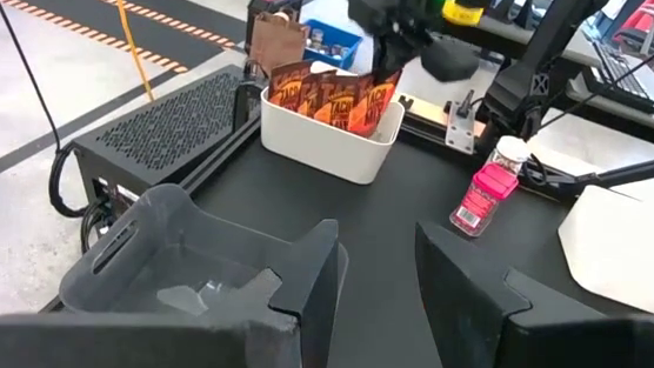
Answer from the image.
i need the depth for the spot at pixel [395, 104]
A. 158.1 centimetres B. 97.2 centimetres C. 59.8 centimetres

C

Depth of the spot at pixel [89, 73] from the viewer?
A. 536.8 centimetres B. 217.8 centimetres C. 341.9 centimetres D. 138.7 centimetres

B

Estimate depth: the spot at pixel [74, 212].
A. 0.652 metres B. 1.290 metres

B

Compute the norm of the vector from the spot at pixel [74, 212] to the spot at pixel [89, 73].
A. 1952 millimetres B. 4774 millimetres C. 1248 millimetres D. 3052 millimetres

C

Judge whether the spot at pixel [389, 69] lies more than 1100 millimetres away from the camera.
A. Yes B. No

B

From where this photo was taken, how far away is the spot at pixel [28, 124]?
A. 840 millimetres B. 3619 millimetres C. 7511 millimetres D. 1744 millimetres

D

